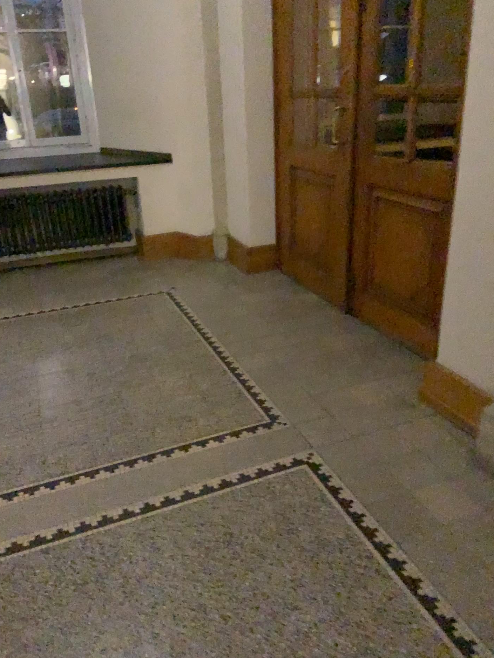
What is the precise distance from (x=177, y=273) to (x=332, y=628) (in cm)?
355

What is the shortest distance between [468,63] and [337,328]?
1825 millimetres

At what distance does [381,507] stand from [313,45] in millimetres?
3562

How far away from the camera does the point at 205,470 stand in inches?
92.8

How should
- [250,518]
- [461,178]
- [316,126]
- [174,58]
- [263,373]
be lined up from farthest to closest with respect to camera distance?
[174,58] → [316,126] → [263,373] → [461,178] → [250,518]

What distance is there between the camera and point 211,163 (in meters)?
4.88

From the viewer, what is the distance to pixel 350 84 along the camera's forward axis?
3323 mm

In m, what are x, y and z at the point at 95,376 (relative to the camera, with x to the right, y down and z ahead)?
(-0.85, 0.26, 3.15)

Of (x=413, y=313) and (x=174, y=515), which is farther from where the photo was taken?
(x=413, y=313)

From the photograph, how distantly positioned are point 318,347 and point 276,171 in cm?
177

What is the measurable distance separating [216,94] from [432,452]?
3517 millimetres

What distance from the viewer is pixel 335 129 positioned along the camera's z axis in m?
3.63

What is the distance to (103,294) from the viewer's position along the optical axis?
14.5 ft

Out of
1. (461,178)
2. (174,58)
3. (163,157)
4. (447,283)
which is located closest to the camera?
(461,178)

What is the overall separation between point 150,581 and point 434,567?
3.03 ft

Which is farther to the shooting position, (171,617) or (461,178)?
(461,178)

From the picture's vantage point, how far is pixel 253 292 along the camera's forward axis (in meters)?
4.36

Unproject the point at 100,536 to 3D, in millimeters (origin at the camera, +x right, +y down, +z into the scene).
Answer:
(-527, 748, 2030)

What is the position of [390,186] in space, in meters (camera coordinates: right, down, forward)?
(0.82, -0.82, 3.21)

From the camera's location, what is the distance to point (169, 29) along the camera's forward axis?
4569 millimetres

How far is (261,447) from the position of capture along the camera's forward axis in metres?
2.49

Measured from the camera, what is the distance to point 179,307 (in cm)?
406
